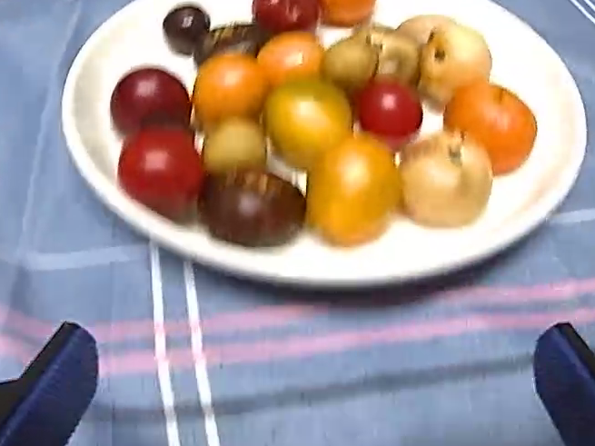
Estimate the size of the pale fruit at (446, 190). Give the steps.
True span ≈ 3.9 cm
Edges: (446, 130), (446, 228)
Span in pixels = 228 − 130 = 98 px
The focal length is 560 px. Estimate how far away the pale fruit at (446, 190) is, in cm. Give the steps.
Depth = focal length × true span / span in pixels = 560 × 3.9 / 98 = 22.3 cm
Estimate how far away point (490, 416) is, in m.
0.17
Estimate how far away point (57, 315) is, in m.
0.19
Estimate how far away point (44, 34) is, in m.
0.33
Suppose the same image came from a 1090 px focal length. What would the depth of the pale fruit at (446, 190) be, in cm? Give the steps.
Depth = focal length × true span / span in pixels = 1090 × 3.9 / 98 = 43.4 cm
